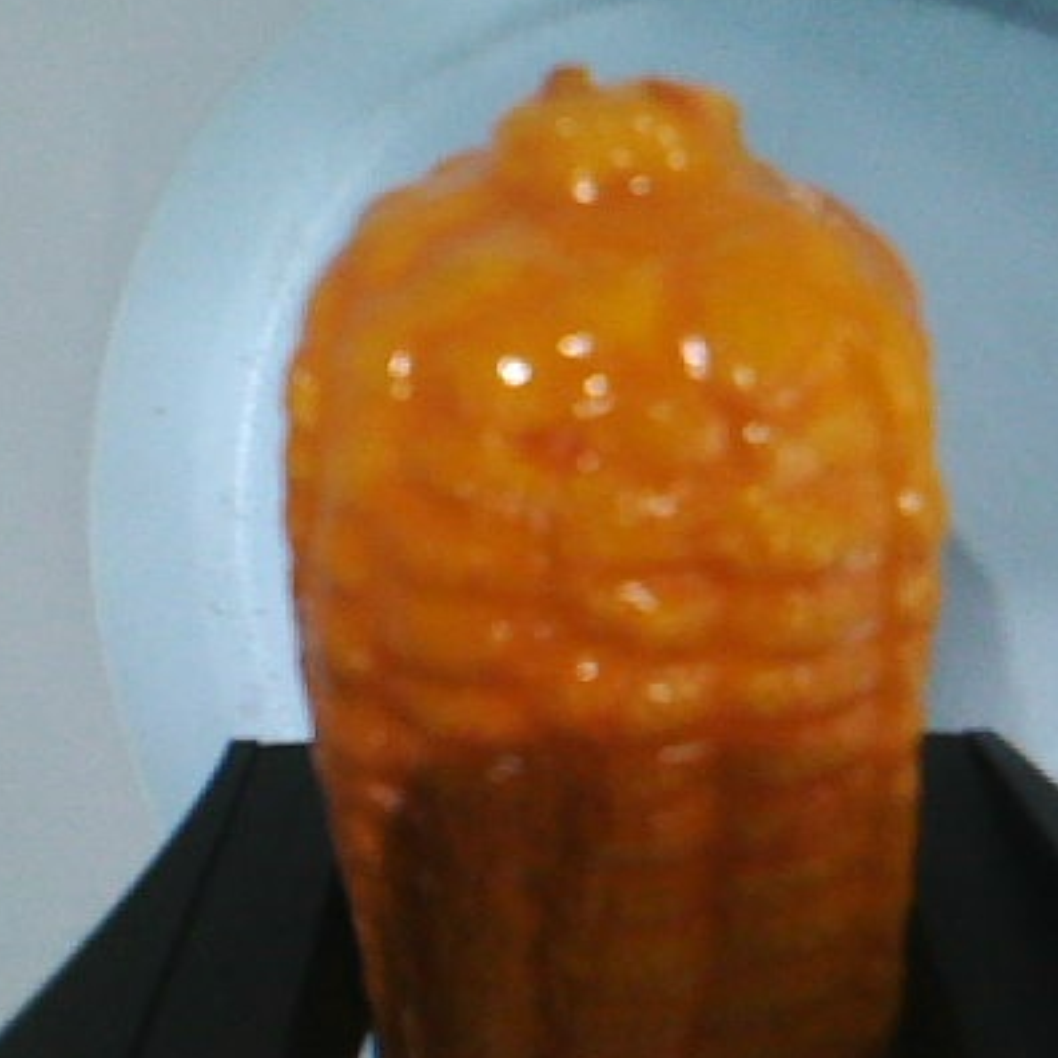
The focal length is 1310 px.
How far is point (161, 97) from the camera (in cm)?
19.7
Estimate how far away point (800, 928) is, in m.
0.087
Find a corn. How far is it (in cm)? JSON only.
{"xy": [618, 519], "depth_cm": 8.1}
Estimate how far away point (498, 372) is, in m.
0.082
